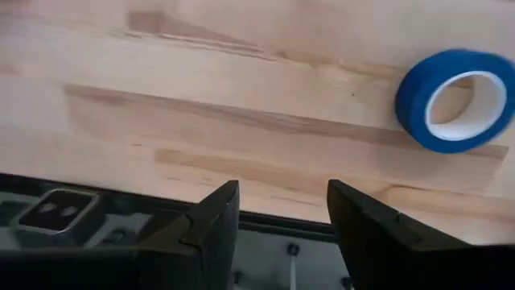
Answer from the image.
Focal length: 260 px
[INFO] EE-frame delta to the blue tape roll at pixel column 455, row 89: 4.8 in to the right, 1.2 in up and 3.3 in forward
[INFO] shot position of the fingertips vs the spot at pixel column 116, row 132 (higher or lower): lower
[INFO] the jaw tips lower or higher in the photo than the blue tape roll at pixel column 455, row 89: lower
